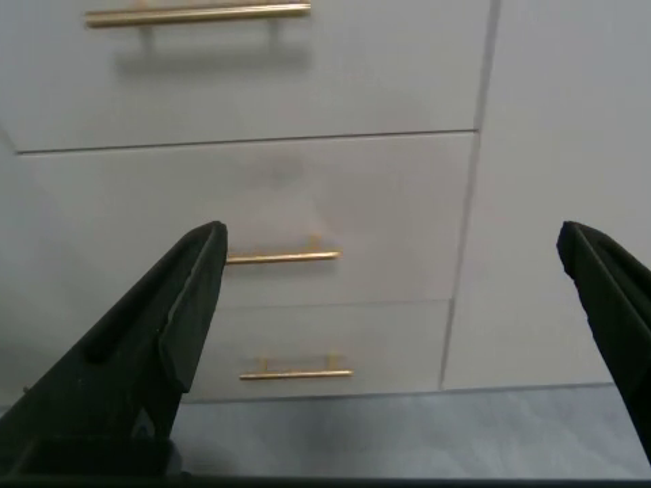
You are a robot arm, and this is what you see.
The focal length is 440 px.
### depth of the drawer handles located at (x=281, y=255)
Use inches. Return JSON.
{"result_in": 17.6}

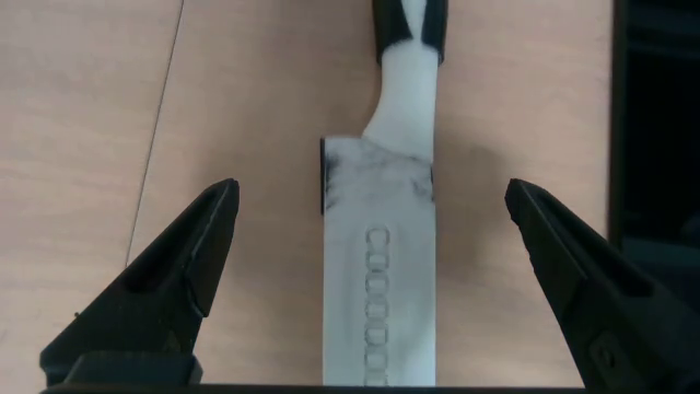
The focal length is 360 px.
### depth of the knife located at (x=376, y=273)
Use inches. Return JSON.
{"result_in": 5.6}

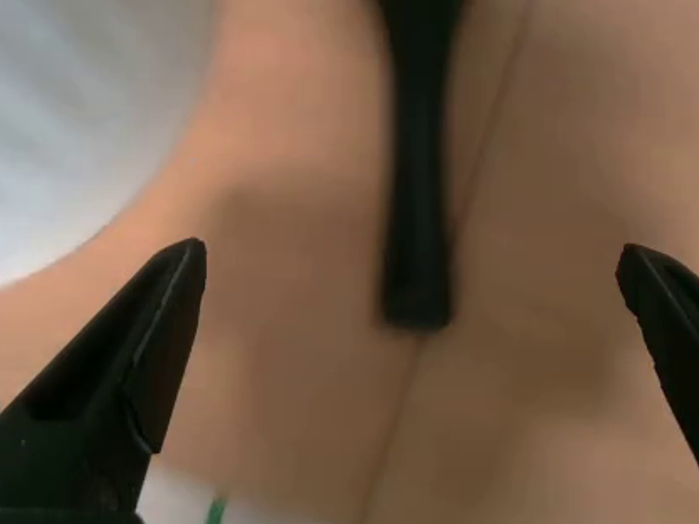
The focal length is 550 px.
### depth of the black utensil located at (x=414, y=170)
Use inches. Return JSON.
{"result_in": 7.1}

